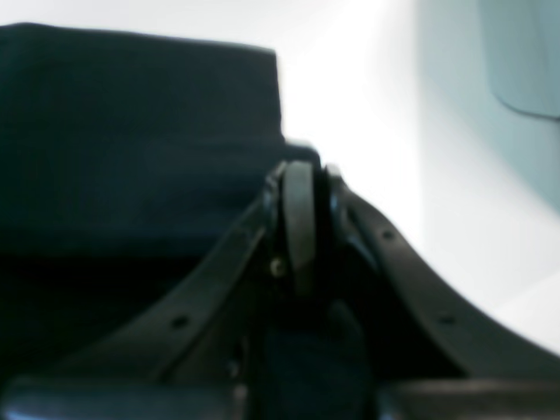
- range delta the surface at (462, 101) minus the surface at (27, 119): 0.06 metres
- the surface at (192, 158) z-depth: 0.19 metres
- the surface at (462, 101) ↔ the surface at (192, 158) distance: 0.22 metres
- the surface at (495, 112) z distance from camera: 0.26 metres
